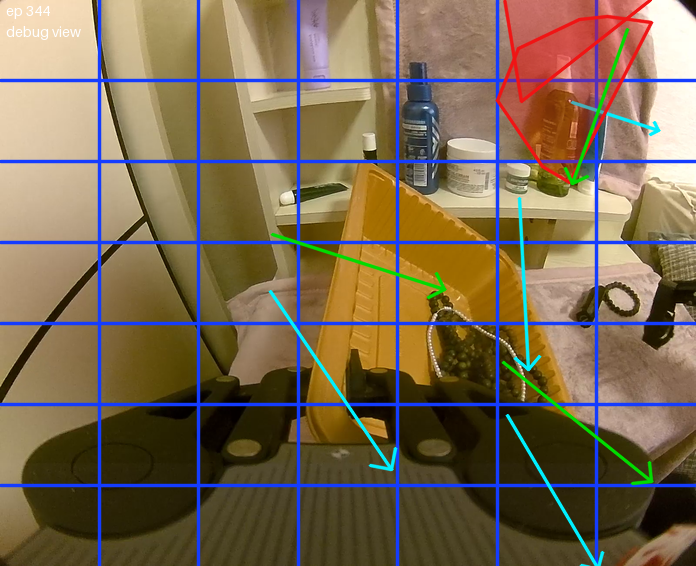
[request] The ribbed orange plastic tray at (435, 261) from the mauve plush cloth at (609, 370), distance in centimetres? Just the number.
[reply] 22.8
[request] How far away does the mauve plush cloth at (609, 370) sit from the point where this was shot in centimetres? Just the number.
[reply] 23.1
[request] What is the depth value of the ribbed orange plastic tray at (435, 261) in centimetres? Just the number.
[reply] 33.4
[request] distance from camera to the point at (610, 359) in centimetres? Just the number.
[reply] 24.1
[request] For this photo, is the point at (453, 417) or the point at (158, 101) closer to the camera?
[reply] point at (453, 417)
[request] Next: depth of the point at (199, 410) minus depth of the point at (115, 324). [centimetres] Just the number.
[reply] -28.3
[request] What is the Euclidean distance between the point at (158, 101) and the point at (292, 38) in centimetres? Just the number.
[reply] 20.2
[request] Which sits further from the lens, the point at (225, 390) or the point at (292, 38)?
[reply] point at (292, 38)
